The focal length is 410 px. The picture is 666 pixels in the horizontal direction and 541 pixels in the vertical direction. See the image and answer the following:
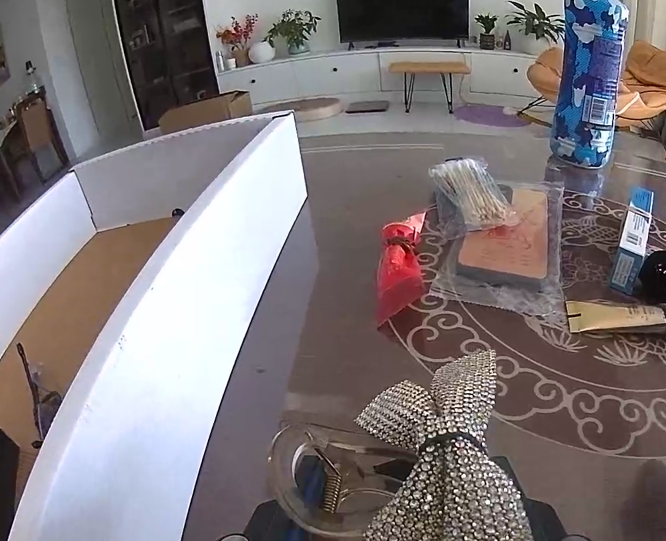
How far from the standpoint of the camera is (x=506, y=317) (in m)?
0.271

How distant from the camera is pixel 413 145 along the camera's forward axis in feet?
1.851

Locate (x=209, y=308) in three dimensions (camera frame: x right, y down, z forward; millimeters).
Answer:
(-76, 21, 242)

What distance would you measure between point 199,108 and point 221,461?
2.945m

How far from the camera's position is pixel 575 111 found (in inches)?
17.42

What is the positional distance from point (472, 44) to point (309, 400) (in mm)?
2978

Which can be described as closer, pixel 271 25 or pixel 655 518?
pixel 655 518

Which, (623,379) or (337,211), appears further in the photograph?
(337,211)

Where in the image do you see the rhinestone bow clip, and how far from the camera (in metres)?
[450, 500], 0.071 metres

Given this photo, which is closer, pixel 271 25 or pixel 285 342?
pixel 285 342

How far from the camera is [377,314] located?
29.0cm

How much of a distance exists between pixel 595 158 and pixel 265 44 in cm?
287.8

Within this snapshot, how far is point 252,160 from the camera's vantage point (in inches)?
12.12

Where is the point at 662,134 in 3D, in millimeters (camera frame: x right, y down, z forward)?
(2089, -1076, 2005)

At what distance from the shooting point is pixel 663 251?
257mm

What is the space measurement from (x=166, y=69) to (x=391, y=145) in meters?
3.223

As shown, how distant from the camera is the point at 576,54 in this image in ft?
1.320

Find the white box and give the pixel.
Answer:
(143, 334)

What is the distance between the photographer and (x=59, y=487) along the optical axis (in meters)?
0.108

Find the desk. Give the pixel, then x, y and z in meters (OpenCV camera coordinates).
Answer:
[611,500], at (0.143, 0.114, 0.151)
